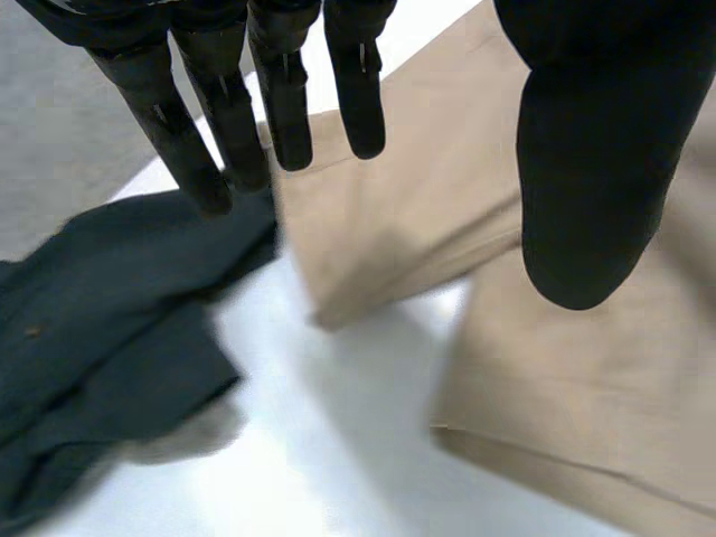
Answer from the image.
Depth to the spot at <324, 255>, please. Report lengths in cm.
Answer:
34.6 cm
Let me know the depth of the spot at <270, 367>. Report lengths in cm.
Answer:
30.7 cm
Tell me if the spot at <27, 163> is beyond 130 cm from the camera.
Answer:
no
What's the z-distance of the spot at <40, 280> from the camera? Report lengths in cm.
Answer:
38.4 cm
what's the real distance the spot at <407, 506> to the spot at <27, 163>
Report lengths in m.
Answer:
0.630 m
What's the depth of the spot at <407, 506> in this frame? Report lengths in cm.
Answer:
22.2 cm
